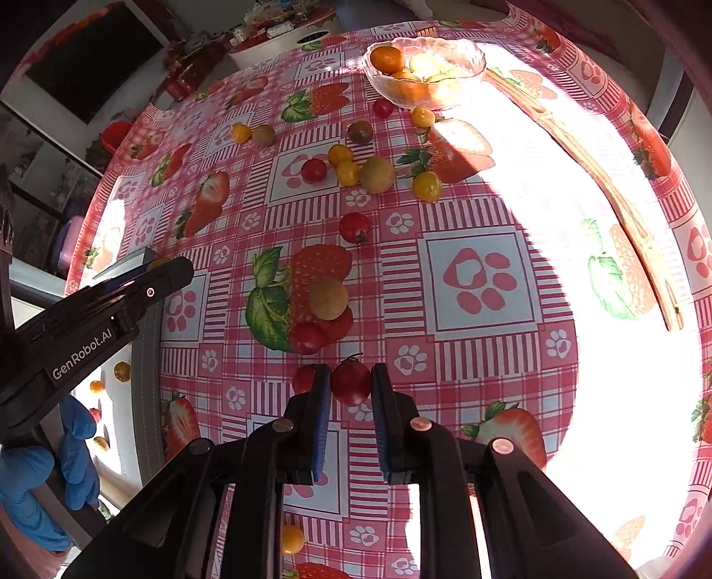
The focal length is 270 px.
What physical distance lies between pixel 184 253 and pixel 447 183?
255mm

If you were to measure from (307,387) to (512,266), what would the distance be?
15.0 centimetres

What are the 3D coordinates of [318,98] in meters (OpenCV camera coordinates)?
(-0.036, -0.246, 0.259)

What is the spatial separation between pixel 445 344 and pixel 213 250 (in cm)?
21.3

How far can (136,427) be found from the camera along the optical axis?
0.169m

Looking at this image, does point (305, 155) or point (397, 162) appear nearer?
point (397, 162)

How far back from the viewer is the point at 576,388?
0.402 feet

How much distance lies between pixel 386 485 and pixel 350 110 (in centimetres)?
33.0

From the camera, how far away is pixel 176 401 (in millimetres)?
202

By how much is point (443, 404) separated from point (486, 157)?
0.623 ft

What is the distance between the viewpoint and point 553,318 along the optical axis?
138 mm

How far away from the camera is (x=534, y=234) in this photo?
6.08 inches

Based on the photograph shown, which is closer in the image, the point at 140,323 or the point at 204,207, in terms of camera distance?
the point at 140,323

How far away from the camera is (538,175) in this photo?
6.44 inches

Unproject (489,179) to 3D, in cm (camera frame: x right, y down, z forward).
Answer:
(10.7, -9.5, 17.4)

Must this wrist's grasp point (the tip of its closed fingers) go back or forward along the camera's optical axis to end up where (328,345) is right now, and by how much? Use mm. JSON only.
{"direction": "forward", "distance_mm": 47}

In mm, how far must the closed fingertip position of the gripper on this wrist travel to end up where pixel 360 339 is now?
45

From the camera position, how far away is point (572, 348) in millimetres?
130

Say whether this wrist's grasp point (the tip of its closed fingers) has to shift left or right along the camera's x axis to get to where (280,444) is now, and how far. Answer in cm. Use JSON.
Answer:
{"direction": "left", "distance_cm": 2.1}

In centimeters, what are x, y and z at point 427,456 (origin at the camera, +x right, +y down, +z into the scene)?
(2.1, 4.1, 6.4)

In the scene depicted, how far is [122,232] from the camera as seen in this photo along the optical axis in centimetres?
31.9

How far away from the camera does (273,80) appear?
0.312 meters

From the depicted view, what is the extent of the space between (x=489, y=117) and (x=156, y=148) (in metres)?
0.562

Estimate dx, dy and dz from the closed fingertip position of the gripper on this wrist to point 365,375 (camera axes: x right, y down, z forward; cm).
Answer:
(0.6, -0.4, -0.8)

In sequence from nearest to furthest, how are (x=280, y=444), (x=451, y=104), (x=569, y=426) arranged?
(x=280, y=444)
(x=569, y=426)
(x=451, y=104)

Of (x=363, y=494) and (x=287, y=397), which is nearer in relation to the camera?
(x=363, y=494)

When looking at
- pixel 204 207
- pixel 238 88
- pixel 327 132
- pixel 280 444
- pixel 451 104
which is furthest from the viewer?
pixel 238 88
